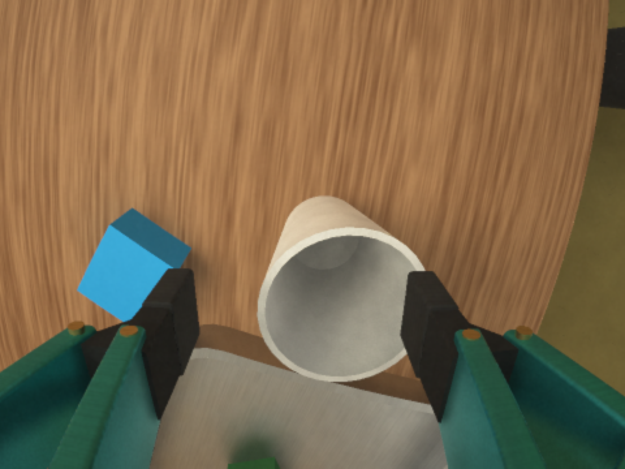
Prompt: I'd like to know which is nearer the camera: the spot at (370, 460) or the block at (130, 263).
Response: block at (130, 263)

Prompt: I'd like to know which is nearer the camera: the spot at (389, 343) or the cup at (335, 293).
Response: spot at (389, 343)

Prompt: I'd like to know which is nearer the camera: the spot at (205, 103) or the spot at (266, 392).
Response: spot at (205, 103)

Prompt: I'd like to know which is nearer the camera: the spot at (330, 326) or the spot at (275, 223).
Response: spot at (330, 326)

